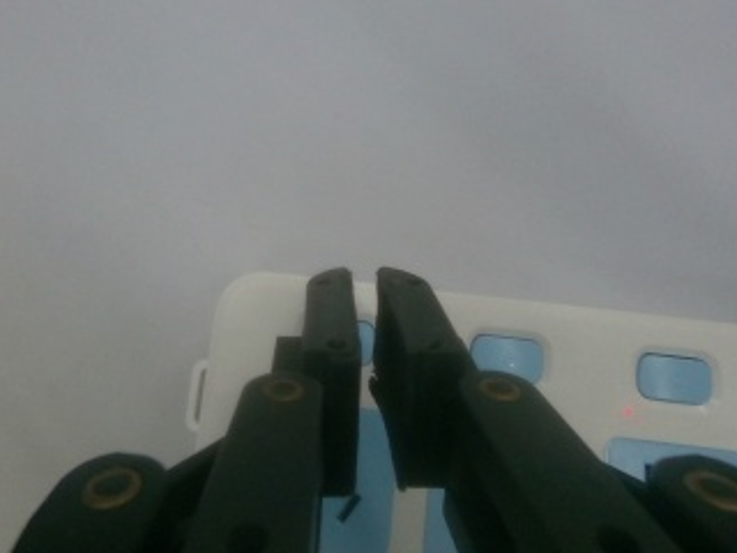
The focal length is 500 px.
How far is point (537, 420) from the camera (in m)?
0.063
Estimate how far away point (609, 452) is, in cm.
12.1
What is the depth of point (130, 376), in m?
0.154
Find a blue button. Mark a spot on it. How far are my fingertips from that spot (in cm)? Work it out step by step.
Where the fingertips would meet: at (358, 305), depth ≈ 11.2 cm
Blue button: at (673, 379), depth ≈ 12.4 cm
Ahead = object depth - fingertip depth = 12.4 - 11.2 = 1.2 cm
Right of the fingertips ≈ 7.9 cm
Down from the fingertips ≈ 1.9 cm
Distance = √(ahead² + right² + down²) = √(1.2² + 7.9² + 1.9²) = 8.2 cm
